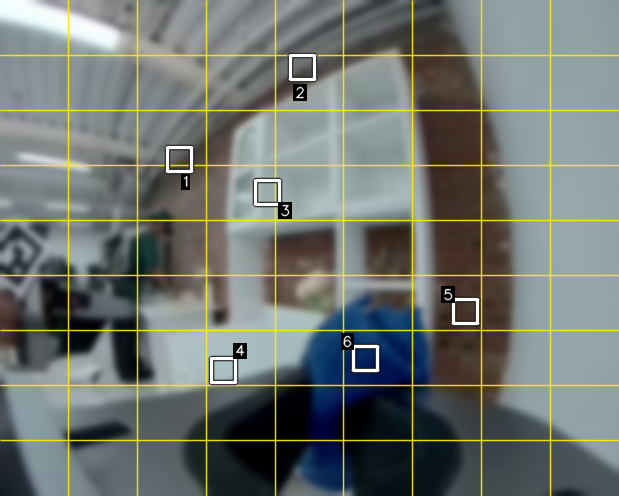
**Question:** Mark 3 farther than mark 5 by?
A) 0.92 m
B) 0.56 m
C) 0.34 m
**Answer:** C) 0.34 m

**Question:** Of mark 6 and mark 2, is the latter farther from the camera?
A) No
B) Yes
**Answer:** B) Yes

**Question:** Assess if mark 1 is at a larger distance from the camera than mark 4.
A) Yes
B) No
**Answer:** A) Yes

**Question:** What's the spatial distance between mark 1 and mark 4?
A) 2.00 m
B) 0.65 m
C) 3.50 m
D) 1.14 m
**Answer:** C) 3.50 m

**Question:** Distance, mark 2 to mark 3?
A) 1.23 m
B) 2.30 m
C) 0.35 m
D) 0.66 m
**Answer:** A) 1.23 m

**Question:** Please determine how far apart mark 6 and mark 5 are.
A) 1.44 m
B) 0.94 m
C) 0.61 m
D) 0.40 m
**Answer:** B) 0.94 m

